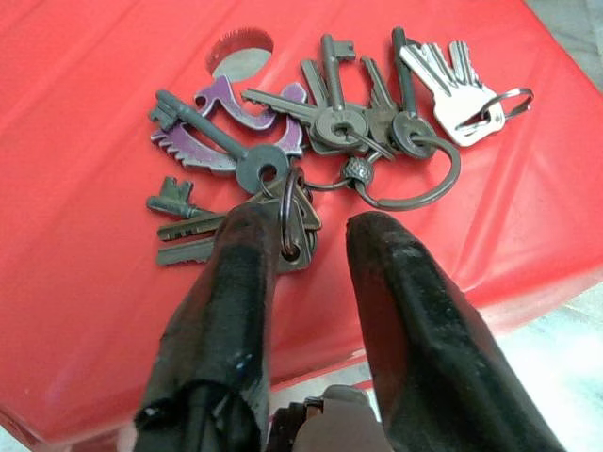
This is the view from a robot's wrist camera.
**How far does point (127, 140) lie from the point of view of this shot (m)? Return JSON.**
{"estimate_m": 0.149}

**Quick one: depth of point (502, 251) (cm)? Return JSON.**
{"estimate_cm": 12.0}

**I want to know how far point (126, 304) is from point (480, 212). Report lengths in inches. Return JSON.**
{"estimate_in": 4.7}

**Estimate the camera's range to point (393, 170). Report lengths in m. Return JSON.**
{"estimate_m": 0.135}

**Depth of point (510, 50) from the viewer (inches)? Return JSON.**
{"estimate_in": 5.7}

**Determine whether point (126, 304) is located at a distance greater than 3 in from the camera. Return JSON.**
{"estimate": true}

